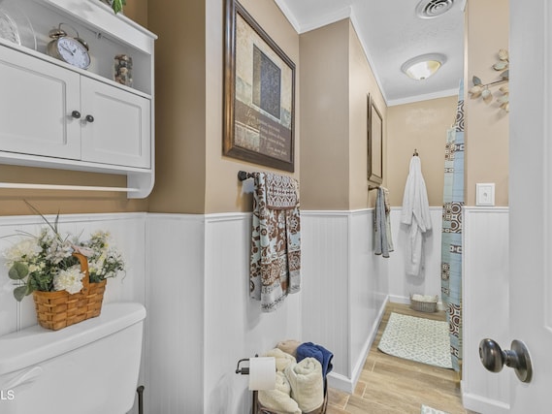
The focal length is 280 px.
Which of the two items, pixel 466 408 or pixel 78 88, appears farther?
pixel 466 408

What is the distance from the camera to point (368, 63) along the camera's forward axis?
7.89 feet

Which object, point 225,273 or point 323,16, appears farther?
point 323,16

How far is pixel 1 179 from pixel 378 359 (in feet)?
8.28

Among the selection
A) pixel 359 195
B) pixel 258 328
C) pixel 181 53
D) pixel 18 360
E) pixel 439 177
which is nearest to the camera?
pixel 18 360

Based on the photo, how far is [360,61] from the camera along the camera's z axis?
212 cm

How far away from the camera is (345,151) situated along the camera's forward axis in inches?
73.0

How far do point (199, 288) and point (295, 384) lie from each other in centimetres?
66

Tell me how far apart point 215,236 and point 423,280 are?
9.90 ft

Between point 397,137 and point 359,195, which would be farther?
point 397,137

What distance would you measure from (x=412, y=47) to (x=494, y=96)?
91cm

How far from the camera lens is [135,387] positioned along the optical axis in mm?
1042

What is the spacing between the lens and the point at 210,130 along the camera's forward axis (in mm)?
1169

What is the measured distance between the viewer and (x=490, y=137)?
163 centimetres

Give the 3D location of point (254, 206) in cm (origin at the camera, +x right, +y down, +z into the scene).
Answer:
(-11, -1, 142)

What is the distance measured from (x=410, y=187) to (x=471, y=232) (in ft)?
5.33

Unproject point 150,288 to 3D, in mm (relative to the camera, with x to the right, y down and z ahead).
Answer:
(-572, 371, 1258)

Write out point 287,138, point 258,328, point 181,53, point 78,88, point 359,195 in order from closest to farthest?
point 78,88, point 181,53, point 258,328, point 287,138, point 359,195

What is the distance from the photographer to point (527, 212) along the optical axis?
20.1 inches

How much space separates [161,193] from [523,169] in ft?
4.03

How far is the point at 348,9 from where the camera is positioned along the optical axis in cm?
181

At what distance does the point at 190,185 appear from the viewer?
3.88 feet

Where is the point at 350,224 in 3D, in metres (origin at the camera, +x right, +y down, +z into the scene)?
(0.50, 0.12, 1.87)
